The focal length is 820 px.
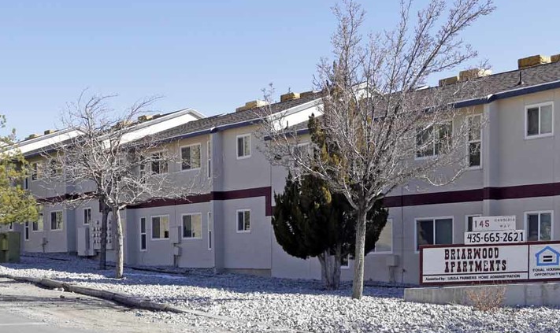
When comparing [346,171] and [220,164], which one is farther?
[220,164]

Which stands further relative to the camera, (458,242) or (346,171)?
(458,242)

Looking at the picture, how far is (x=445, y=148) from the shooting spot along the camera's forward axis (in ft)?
59.7

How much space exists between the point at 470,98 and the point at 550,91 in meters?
3.36

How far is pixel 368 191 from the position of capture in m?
17.9

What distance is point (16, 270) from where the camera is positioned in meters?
30.6

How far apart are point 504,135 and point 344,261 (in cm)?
665

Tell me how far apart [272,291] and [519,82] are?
375 inches

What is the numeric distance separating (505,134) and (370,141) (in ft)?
25.7

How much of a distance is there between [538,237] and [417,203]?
4.26 meters

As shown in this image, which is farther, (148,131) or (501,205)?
(148,131)

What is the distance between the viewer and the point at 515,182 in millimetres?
23257

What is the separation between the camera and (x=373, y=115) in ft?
58.4

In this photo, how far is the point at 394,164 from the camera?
17608 mm

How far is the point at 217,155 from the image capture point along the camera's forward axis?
33440 mm

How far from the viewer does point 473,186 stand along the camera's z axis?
24128 millimetres

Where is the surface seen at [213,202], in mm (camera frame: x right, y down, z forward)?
(-2640, 1451, 33215)

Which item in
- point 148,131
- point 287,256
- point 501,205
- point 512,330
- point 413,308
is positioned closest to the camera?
point 512,330

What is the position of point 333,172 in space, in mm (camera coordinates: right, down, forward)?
(1259, 148, 19274)

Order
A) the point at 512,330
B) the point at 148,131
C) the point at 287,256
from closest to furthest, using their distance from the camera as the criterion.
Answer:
the point at 512,330 < the point at 287,256 < the point at 148,131

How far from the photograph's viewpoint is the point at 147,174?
94.6 ft

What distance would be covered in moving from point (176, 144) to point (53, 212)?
41.5 feet

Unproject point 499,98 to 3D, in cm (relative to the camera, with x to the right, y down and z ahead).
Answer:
(629, -196, 2326)
